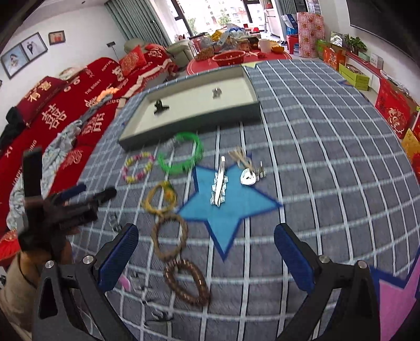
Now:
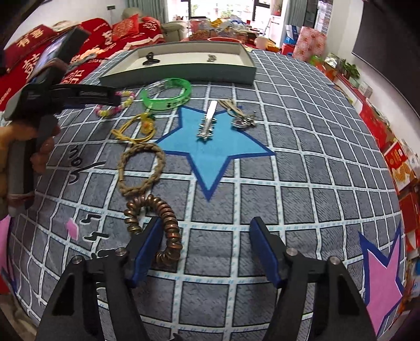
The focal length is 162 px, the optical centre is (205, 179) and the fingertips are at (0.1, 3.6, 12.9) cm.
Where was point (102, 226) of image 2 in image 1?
[148, 281]
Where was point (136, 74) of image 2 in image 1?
[150, 133]
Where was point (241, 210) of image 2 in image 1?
[250, 266]
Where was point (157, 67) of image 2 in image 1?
[166, 125]
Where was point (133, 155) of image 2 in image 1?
[162, 223]
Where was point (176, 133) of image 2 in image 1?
[194, 199]
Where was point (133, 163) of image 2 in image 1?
[163, 230]
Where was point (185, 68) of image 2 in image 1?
[193, 120]
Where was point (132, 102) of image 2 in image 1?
[152, 166]
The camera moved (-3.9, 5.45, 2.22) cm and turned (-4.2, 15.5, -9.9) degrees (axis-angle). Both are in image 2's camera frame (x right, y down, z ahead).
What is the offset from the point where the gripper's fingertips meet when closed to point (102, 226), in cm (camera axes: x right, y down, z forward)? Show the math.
In image 1: (148, 281)
Lens distortion: too large to triangulate
Estimated depth: about 11.9 cm
Right of the camera: about -9.2 cm
Down from the camera: about 4.2 cm
Offset = (right, down, depth) - fingertips = (-9.2, 4.2, 11.9) - (0.1, 3.6, 12.9) = (-9.3, 0.6, -1.0) cm
Would closing now pinch that exact spot? no
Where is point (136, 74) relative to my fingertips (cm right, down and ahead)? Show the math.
In image 1: (150, 133)
Lens distortion: too large to triangulate
Estimated depth: about 21.8 cm
Right of the camera: about -11.9 cm
Down from the camera: about -18.0 cm
Offset = (right, down, depth) - fingertips = (-11.9, -18.0, 21.8) - (0.1, 3.6, 12.9) = (-12.0, -21.6, 8.9) cm
Would closing now pinch that exact spot? no
